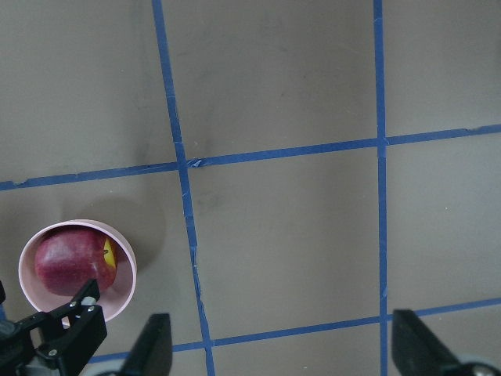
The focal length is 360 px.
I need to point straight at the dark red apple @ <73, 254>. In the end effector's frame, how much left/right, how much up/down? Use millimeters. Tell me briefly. It's 192 mm to the left and 29 mm down.
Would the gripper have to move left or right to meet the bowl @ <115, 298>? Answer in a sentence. In this image, the bowl @ <115, 298> sits on the gripper's left.
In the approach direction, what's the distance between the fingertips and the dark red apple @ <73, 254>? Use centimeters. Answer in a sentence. The forward distance from the fingertips along the gripper's axis to the dark red apple @ <73, 254> is 19.9 cm.
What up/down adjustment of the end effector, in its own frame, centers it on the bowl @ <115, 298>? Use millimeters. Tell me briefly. The gripper should go 90 mm down.
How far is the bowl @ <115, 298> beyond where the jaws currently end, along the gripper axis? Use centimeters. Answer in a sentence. Moving straight along its axis, the tool tip reaches the level of the bowl @ <115, 298> after 23.7 cm.
